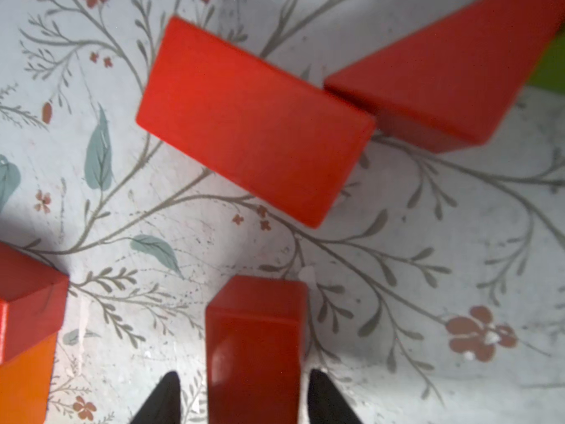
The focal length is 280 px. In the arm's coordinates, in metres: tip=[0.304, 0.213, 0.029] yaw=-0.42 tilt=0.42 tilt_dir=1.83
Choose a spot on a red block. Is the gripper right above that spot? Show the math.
Red block: pixel (255, 372)
Where the gripper would land: (250, 388)
Error right in the picture ≈ 0.005 m
Error up in the picture ≈ 0.013 m
Picture right, in the arm's axes = (cos(yaw), sin(yaw)) = (cos(-0.42), sin(-0.42)) = (0.913, -0.408)
Picture up, in the arm's axes = (-sin(yaw), cos(yaw)) = (0.408, 0.913)
Move = error right · picture right + error up · picture up = 0.005 · (0.913, -0.408) + 0.013 · (0.408, 0.913) = (0.010, 0.010) m
Target = tip + move = (0.304, 0.213) + (0.010, 0.010) = (0.314, 0.223) m
Length of the move = √(0.010² + 0.010²) = 0.014 m
Lined up (within 0.02 m)? 0.014 < 0.02, so yes
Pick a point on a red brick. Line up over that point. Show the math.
Red brick: pixel (250, 121)
Where the gripper would land: (250, 388)
Error right in the picture ≈ 0.002 m
Error up in the picture ≈ 0.080 m
Picture right, in the arm's axes = (cos(yaw), sin(yaw)) = (cos(-0.42), sin(-0.42)) = (0.913, -0.408)
Picture up, in the arm's axes = (-sin(yaw), cos(yaw)) = (0.408, 0.913)
Move = error right · picture right + error up · picture up = 0.002 · (0.913, -0.408) + 0.080 · (0.408, 0.913) = (0.034, 0.072) m
Target = tip + move = (0.304, 0.213) + (0.034, 0.072) = (0.338, 0.285) m
Length of the move = √(0.034² + 0.072²) = 0.080 m
Lined up already (within 0.02 m)? 0.080 ≥ 0.02, so no
